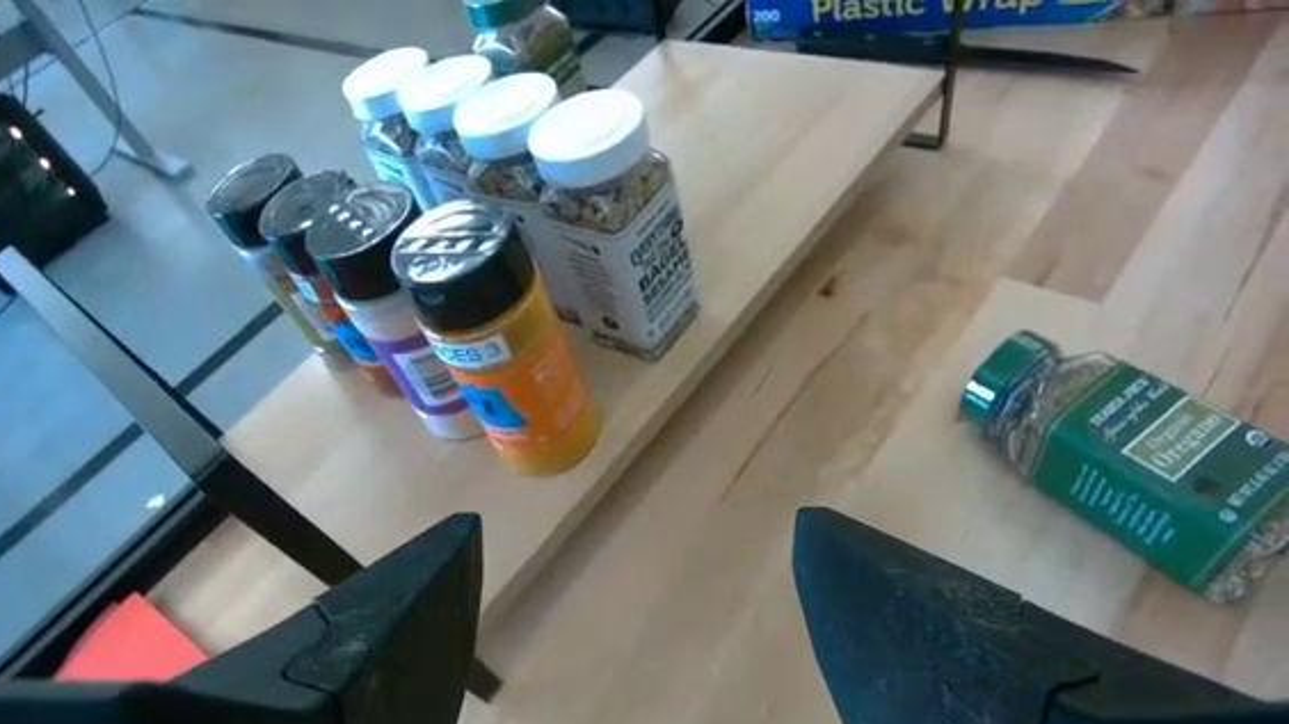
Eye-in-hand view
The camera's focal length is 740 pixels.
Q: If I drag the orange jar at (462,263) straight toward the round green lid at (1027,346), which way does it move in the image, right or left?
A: Right.
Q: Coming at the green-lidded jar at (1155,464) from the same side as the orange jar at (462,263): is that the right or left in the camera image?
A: Left.
